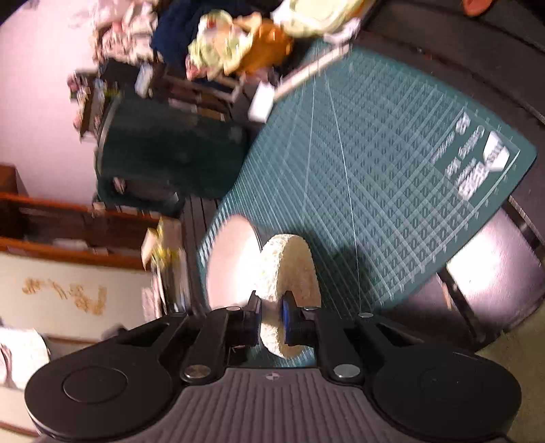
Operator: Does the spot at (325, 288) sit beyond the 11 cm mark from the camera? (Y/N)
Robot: Y
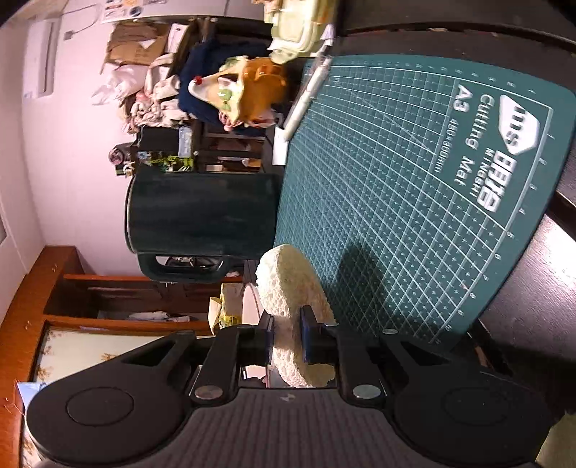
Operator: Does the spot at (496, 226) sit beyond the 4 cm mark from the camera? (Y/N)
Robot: Y
